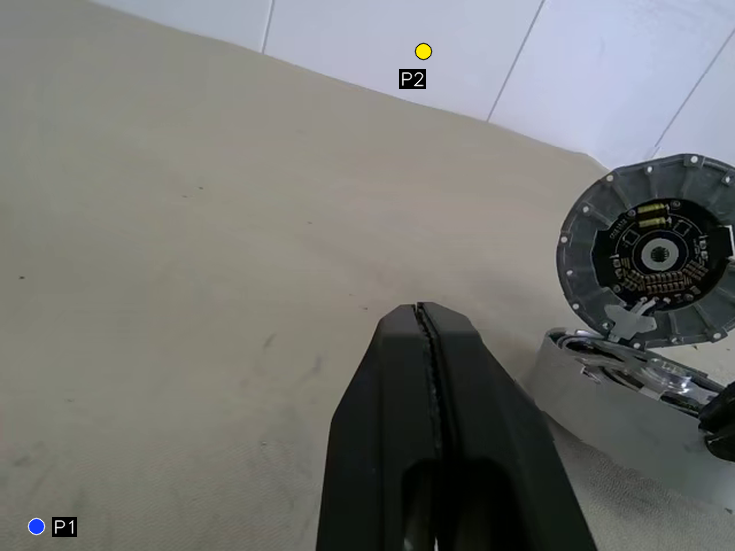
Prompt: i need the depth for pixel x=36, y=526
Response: That's 10.3 centimeters.

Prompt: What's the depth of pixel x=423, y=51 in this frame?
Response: 70.9 centimeters or so.

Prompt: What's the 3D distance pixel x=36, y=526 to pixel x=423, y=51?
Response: That's roughly 75.9 centimeters.

